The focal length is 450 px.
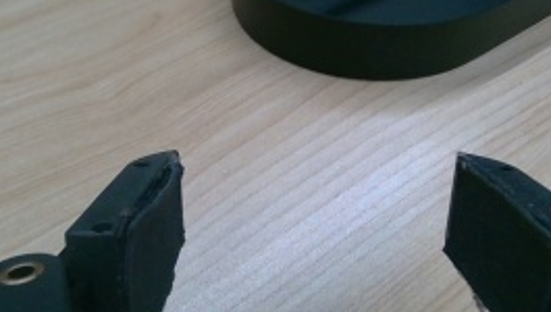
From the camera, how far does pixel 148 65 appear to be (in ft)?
0.714

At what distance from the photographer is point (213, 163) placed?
180 mm

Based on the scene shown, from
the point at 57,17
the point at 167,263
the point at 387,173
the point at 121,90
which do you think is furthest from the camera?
the point at 57,17

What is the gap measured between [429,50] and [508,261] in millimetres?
137

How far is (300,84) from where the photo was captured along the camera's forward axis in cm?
20.8

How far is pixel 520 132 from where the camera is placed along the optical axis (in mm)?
186

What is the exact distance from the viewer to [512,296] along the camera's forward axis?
0.079 meters

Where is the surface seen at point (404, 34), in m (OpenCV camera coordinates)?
(0.054, -0.051, 0.190)

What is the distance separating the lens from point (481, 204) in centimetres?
8.8

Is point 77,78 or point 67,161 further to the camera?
point 77,78

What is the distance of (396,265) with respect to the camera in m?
0.151

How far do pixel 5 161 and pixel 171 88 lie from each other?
0.248 feet

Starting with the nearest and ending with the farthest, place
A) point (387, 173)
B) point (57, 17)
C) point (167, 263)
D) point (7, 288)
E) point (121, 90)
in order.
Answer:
point (7, 288) < point (167, 263) < point (387, 173) < point (121, 90) < point (57, 17)

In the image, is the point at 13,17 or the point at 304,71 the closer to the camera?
the point at 304,71

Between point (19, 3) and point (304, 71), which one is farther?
point (19, 3)

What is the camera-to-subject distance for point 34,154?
0.184 meters

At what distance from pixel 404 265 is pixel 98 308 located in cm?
10.8

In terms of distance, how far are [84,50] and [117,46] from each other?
0.055ft

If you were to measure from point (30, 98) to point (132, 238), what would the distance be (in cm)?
16.5

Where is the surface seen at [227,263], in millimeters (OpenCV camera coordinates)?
(-16, 36, 153)

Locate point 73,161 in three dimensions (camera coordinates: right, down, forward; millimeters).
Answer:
(-82, 2, 181)

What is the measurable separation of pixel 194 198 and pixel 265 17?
9.5 centimetres

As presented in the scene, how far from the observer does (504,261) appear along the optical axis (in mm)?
81
